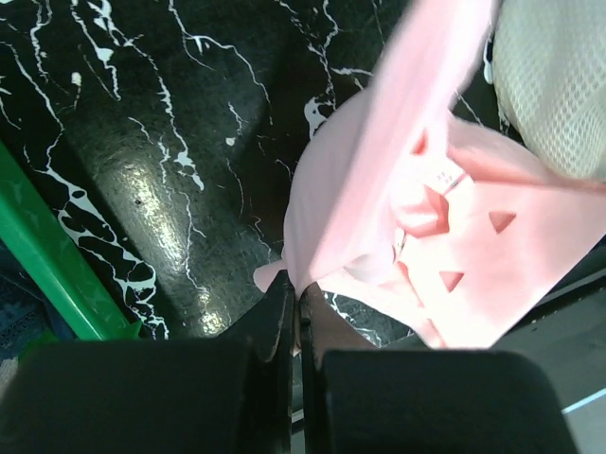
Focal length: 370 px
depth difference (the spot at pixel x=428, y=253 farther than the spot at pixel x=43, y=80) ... 0.05 m
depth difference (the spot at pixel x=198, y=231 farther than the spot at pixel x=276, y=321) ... 0.15 m
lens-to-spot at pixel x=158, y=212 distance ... 0.23 m
